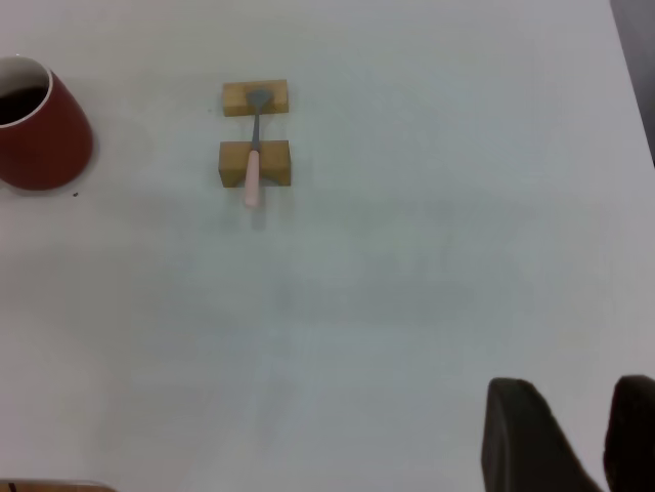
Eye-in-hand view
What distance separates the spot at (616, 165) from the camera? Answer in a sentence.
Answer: The spot at (616, 165) appears at a camera distance of 22.5 in.
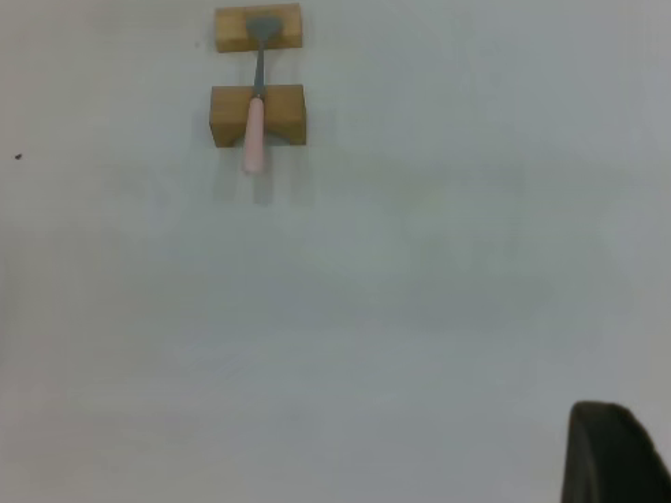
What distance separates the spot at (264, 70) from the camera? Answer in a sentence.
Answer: The spot at (264, 70) appears at a camera distance of 23.2 in.
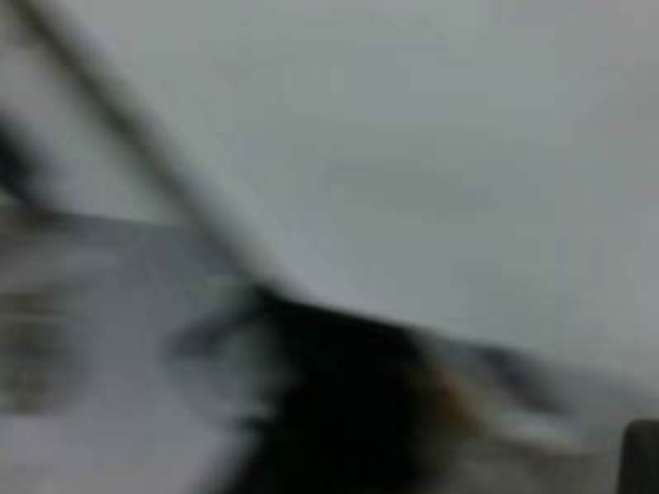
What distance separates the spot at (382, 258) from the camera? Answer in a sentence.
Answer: The spot at (382, 258) appears at a camera distance of 26.9 in.
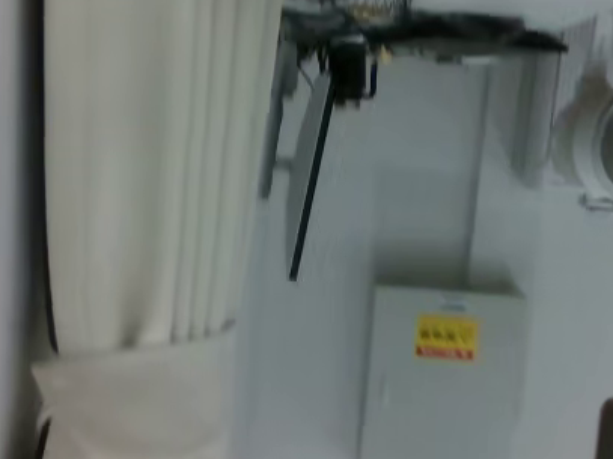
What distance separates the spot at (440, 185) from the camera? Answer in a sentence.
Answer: The spot at (440, 185) appears at a camera distance of 111.3 in.
